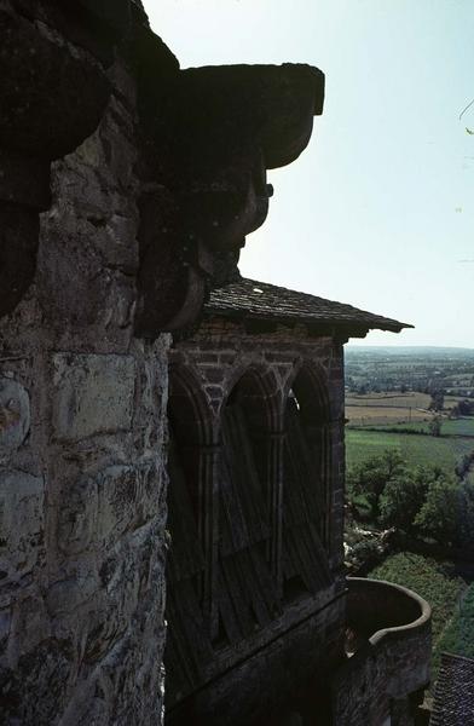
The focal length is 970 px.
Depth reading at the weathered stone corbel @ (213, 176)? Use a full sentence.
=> The depth of the weathered stone corbel @ (213, 176) is 4.75 m.
